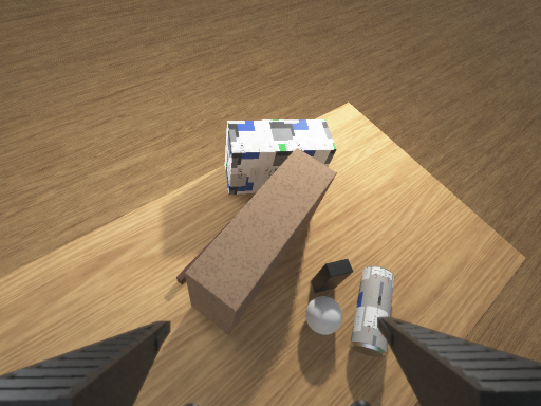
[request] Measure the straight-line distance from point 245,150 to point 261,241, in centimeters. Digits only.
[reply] 17.9
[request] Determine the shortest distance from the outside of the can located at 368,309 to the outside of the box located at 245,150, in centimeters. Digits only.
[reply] 18.7
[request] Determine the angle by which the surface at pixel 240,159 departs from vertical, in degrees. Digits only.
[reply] 0
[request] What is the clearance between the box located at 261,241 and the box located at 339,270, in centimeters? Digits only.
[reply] 6.1
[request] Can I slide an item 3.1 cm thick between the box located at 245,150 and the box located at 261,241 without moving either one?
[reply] no
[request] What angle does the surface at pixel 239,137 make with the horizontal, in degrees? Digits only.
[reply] 0
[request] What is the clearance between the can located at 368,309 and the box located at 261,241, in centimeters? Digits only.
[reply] 12.5
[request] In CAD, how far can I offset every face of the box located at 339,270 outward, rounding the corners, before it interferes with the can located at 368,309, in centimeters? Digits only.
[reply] 3.5
